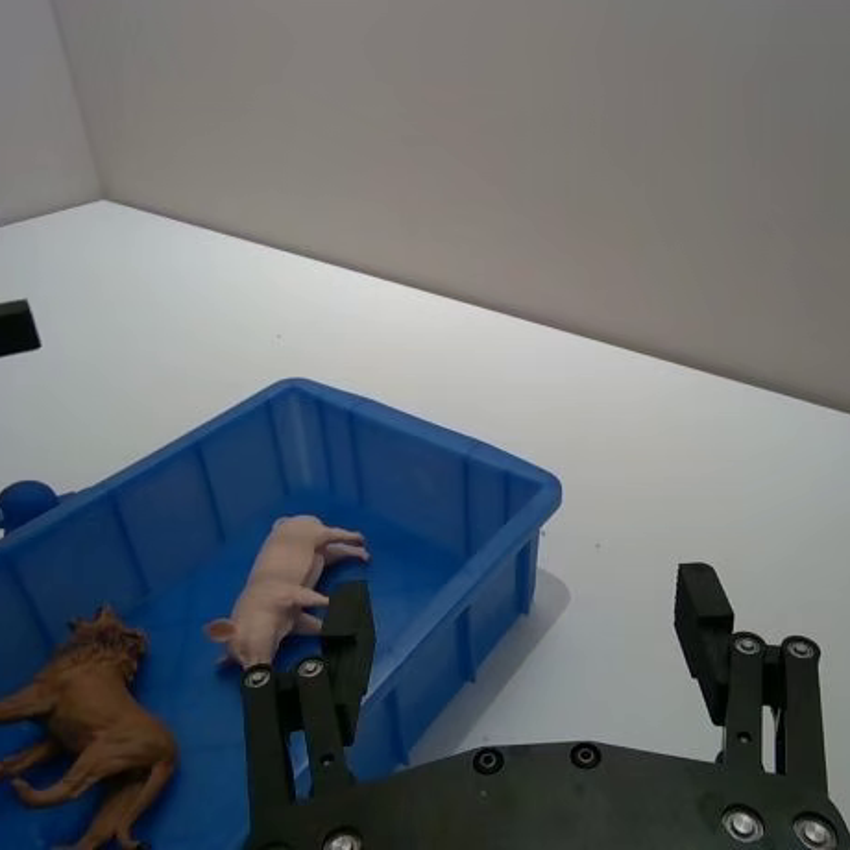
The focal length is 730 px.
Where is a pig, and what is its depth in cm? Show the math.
Position in the image: (303, 546)
Endpoints: (238, 663), (331, 527)
Span in the image = √((331 - 238)² + (663 - 527)²) = 165 px
True span ≈ 8.0 cm
Distance = focal length · true span / span in the image = 730 · 8.0 / 165 = 35.4 cm
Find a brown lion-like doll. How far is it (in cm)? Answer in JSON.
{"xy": [85, 706], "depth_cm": 27.6}
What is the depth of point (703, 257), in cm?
53.3
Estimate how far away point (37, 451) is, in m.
0.477
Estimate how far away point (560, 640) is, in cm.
35.1
